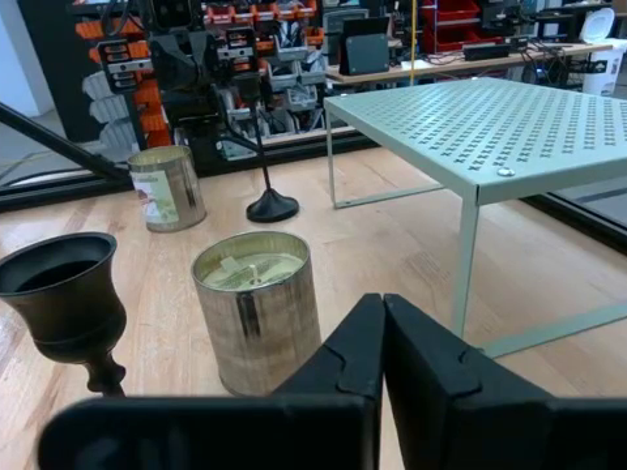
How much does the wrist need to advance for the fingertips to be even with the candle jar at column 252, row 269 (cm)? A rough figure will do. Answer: 17 cm
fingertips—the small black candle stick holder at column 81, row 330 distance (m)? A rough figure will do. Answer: 0.08 m
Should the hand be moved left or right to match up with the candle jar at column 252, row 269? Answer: left
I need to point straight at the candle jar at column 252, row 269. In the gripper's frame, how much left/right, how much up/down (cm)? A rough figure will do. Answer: left by 7 cm, then down by 6 cm
